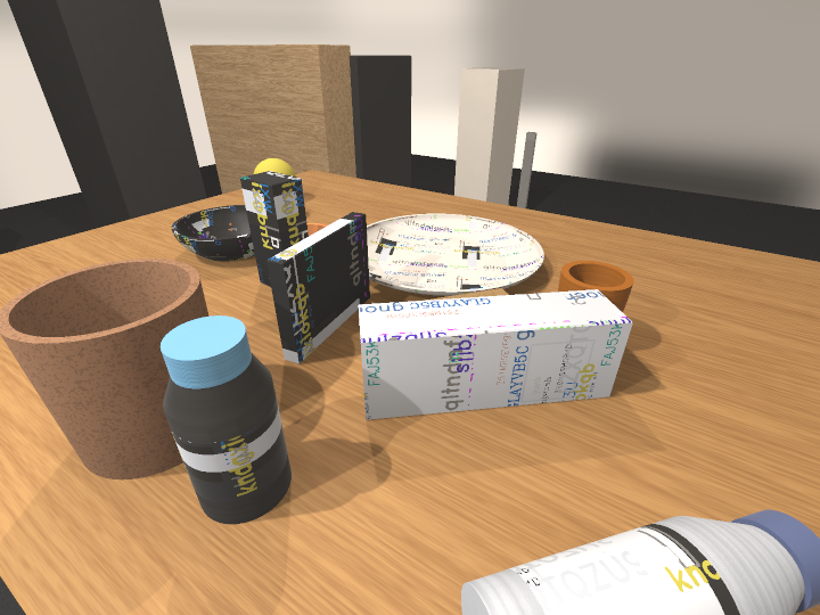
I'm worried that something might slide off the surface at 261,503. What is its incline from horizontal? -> 90 deg
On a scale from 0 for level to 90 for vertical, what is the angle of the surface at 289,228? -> 90 deg
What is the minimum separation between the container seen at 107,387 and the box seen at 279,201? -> 0.112 m
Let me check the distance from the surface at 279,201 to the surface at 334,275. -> 0.080 m
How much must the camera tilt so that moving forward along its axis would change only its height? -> 59 deg
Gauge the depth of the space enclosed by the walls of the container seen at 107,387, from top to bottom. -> 0.081 m
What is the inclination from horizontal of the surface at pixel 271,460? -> 90 deg
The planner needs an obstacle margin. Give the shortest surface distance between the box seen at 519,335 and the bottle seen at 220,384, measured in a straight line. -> 0.047 m
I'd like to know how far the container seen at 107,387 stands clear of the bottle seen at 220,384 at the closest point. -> 0.013 m
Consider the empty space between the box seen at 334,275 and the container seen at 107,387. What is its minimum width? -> 0.041 m
